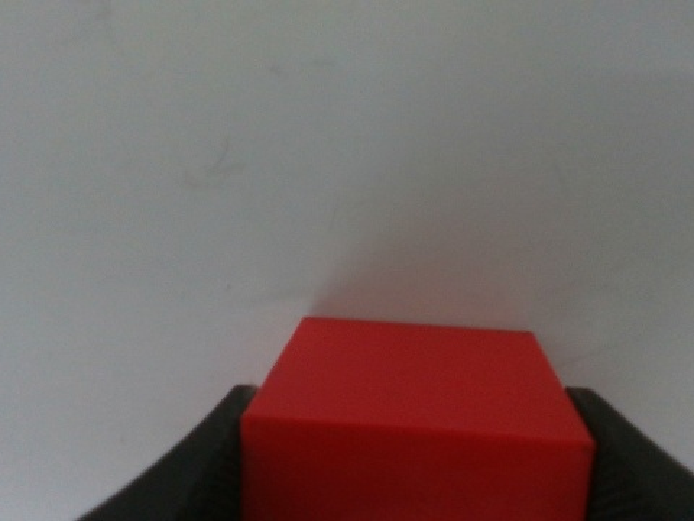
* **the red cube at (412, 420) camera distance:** 0.099 metres
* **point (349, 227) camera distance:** 0.145 metres
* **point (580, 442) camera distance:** 0.096 metres
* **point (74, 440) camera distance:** 0.163 metres
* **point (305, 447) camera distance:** 0.098 metres
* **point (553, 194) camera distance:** 0.140 metres
